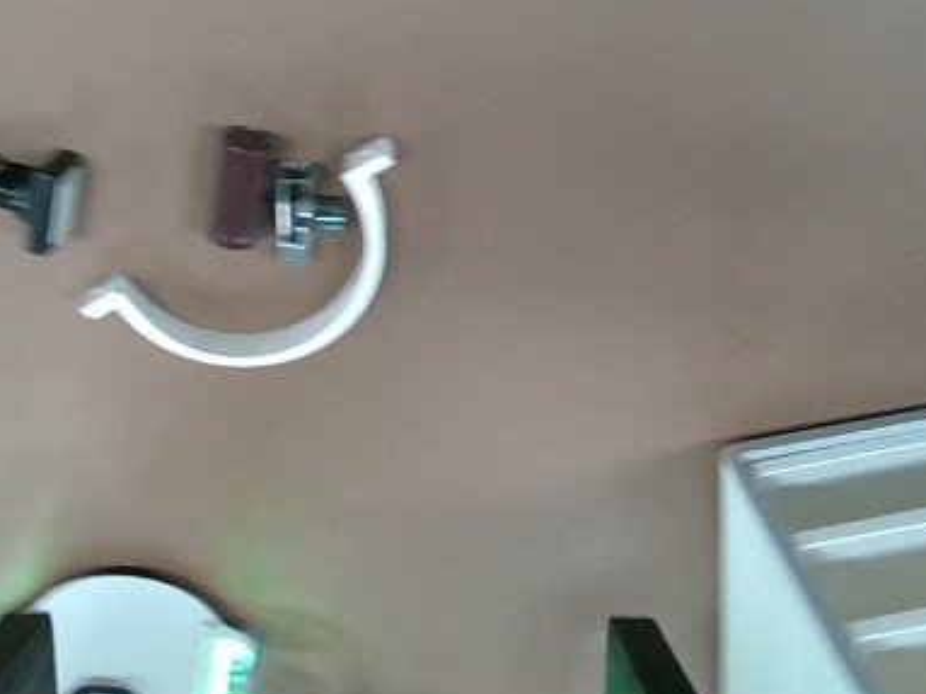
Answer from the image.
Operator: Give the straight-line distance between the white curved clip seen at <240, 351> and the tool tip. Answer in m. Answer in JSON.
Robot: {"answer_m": 0.410}
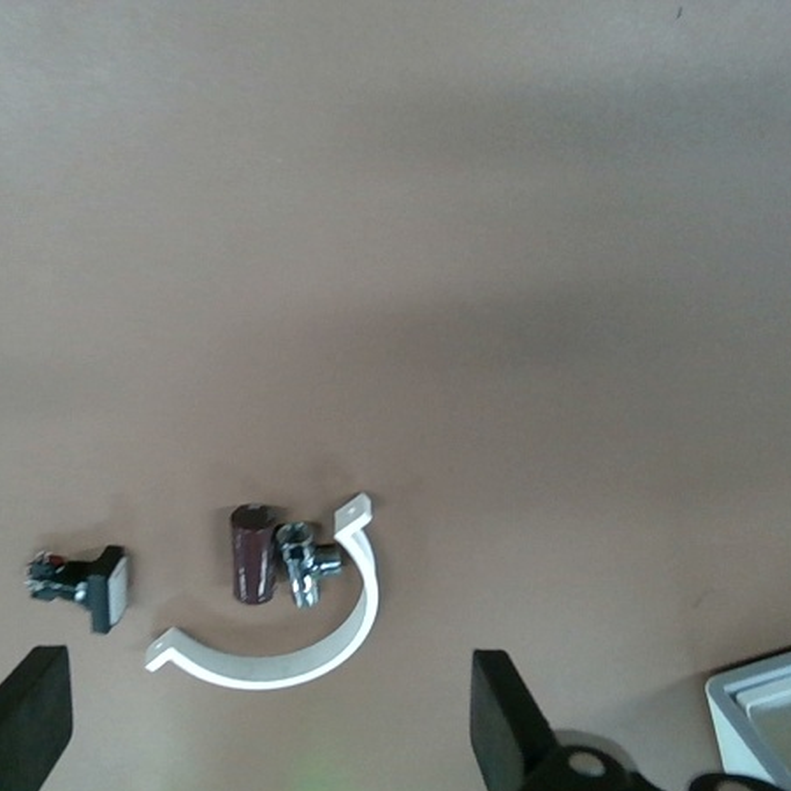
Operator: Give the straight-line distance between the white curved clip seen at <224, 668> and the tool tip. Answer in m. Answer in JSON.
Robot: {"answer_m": 0.349}
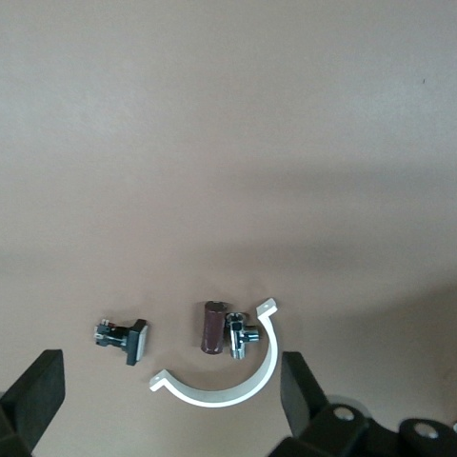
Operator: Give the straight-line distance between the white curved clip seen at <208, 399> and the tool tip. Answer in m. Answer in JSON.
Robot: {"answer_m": 0.371}
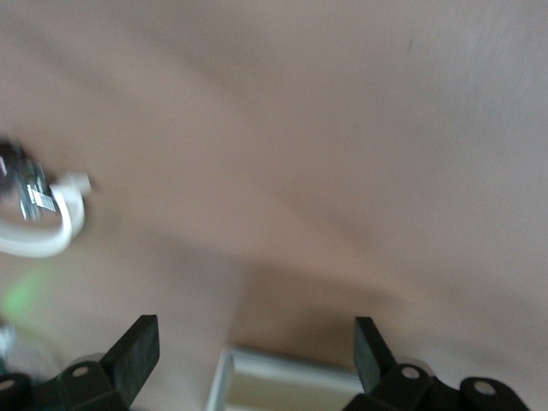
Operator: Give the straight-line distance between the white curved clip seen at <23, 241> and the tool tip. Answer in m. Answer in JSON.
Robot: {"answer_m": 0.357}
